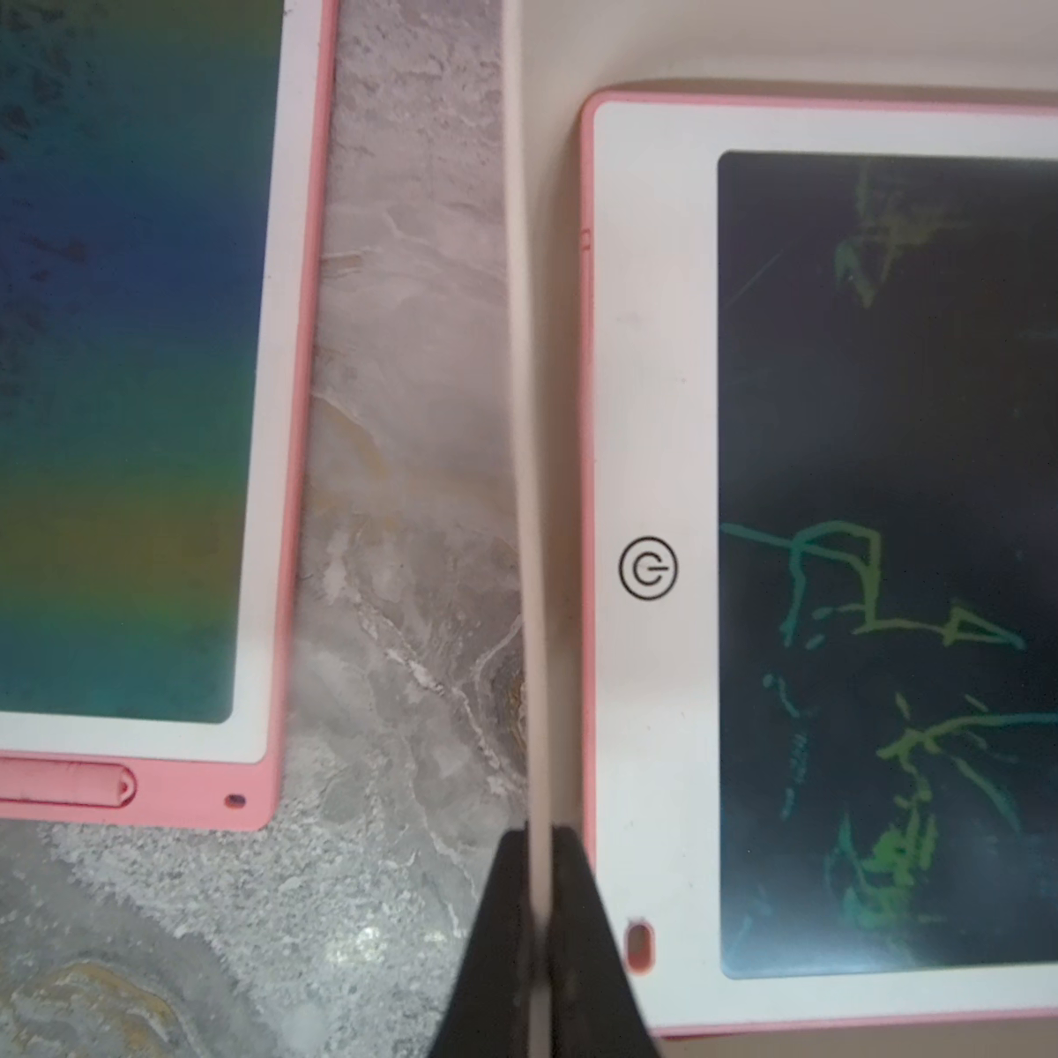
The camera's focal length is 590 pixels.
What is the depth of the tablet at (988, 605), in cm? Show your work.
Real size: about 18.5 cm
Edge pixels: (988, 108), (988, 1015)
Apparent size = 1015 - 108 = 907 px
Depth = focal length * real size / apparent size = 590 * 18.5 / 907 = 12.0 cm
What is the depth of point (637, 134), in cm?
12.9
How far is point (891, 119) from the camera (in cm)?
12.9
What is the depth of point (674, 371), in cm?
12.8
